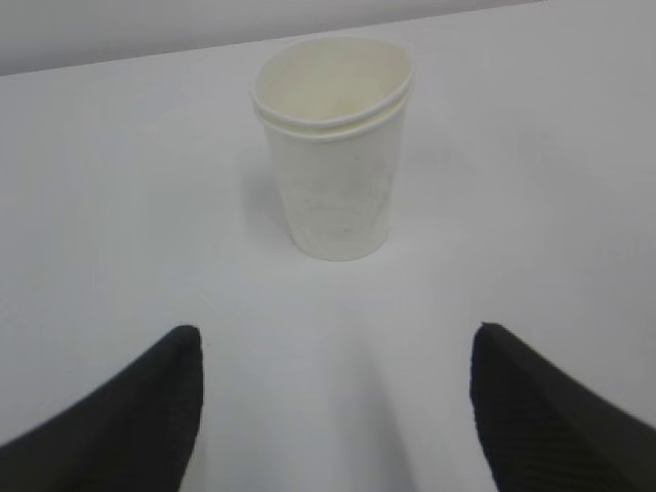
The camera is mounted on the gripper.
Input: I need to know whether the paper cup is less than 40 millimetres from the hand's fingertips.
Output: no
